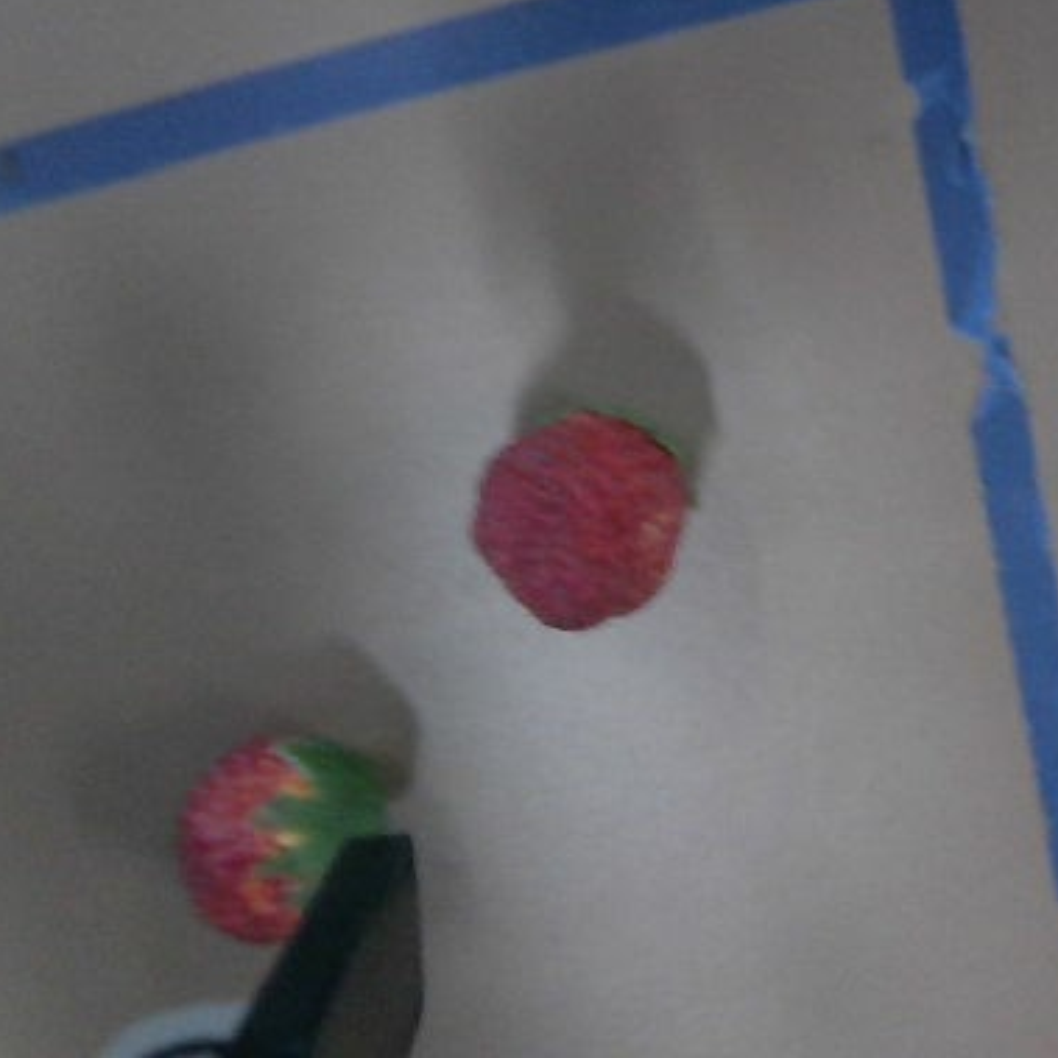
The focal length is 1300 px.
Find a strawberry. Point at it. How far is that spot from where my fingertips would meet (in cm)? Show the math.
Where the fingertips would meet: at (802, 859), depth ≈ 16.0 cm
Strawberry: at (584, 498), depth ≈ 17.8 cm
Ahead = object depth - fingertip depth = 17.8 - 16.0 = 1.8 cm
Right of the fingertips ≈ -2.9 cm
Down from the fingertips ≈ -4.3 cm
Straight-line distance = √(ahead² + right² + down²) = √(1.8² + (-2.9)² + (-4.3)²) = 5.5 cm
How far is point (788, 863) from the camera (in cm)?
22.5
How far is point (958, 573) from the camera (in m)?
0.213
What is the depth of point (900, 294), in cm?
20.1
